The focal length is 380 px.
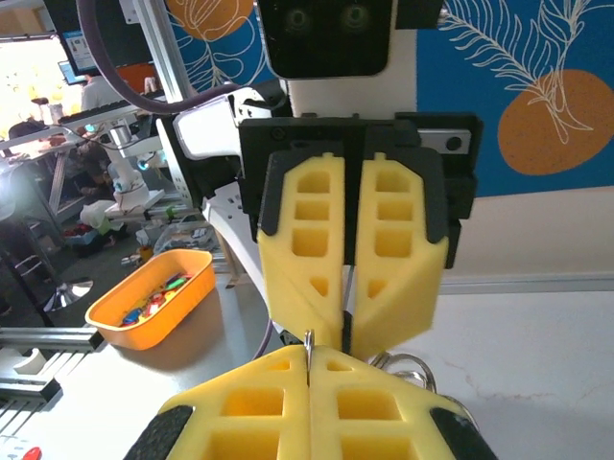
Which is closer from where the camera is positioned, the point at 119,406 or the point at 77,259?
the point at 119,406

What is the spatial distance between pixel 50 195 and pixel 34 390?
3.506 m

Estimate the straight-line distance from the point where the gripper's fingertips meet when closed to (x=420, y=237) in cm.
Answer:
4.7

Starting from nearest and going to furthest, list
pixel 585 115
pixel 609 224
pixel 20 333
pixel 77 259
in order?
pixel 585 115 < pixel 609 224 < pixel 20 333 < pixel 77 259

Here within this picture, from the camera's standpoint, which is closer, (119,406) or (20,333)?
(119,406)

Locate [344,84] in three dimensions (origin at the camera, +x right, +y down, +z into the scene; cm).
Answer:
(1.6, -5.8, 14.9)

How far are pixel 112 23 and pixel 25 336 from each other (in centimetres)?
64.1

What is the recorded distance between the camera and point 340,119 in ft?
0.481

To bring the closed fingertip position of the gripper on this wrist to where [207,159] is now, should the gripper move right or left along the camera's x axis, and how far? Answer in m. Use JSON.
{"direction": "left", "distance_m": 0.125}

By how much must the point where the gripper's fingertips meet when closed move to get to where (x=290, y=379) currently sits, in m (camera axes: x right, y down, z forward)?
(-0.004, -0.004, -0.021)

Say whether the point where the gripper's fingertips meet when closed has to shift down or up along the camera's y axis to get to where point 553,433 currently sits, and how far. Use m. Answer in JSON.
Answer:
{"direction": "down", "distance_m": 0.190}

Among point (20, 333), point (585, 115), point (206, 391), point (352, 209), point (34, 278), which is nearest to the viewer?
point (206, 391)

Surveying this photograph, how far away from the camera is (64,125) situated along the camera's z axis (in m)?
0.728

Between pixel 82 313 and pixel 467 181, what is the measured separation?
268.7 cm

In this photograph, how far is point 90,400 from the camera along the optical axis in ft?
1.940

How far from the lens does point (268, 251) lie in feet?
0.359

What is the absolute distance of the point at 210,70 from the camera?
64.6 centimetres

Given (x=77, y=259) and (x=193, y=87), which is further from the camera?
(x=77, y=259)

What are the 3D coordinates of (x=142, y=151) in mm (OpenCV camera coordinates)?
(-353, -170, 815)

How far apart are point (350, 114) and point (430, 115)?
33 mm

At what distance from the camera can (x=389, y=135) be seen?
0.447 ft

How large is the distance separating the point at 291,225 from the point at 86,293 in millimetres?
2911

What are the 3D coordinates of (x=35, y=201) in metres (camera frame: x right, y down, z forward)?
(-2.303, -0.242, 3.194)

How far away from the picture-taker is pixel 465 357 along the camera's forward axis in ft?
1.707

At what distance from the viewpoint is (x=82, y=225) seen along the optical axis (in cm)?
334.6

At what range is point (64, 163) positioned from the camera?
3542 mm

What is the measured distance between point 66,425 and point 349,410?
2.153 feet
